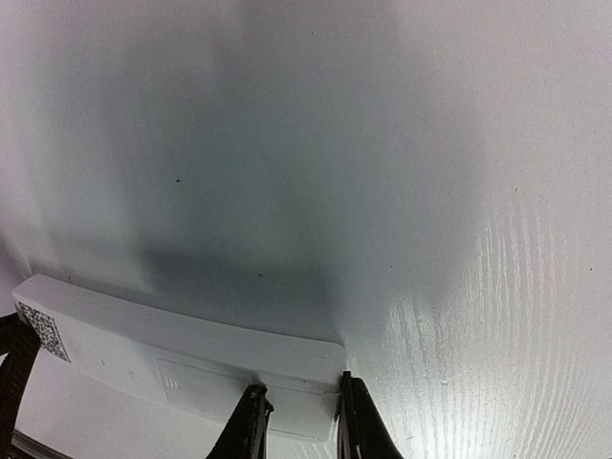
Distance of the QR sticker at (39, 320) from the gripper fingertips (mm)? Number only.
106
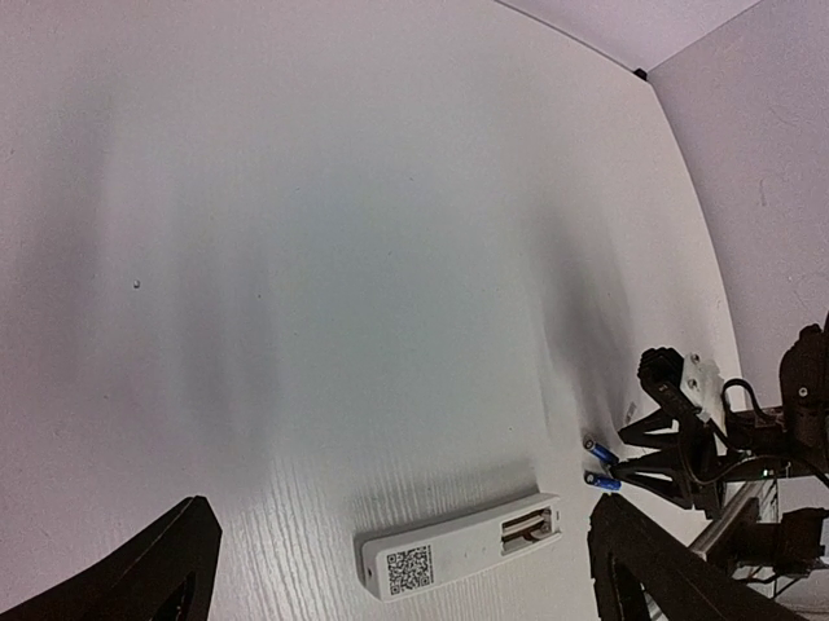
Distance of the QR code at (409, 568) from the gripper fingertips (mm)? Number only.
162
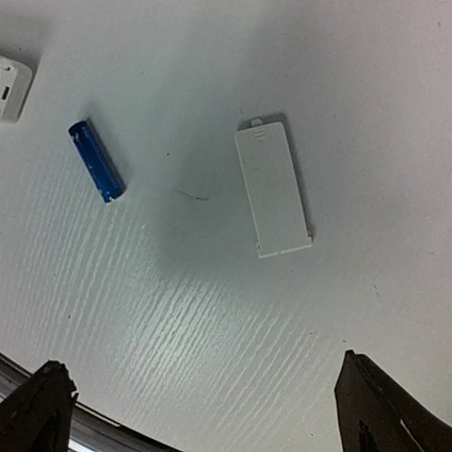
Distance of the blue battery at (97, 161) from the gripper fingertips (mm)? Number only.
118
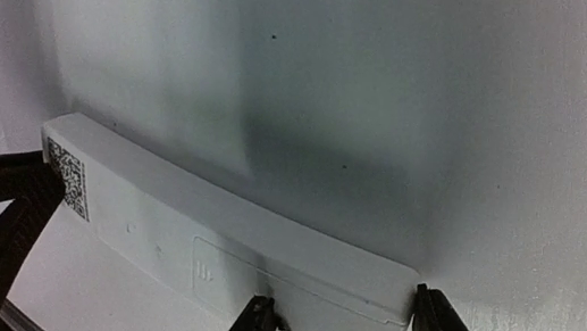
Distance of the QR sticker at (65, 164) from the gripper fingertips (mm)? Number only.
109
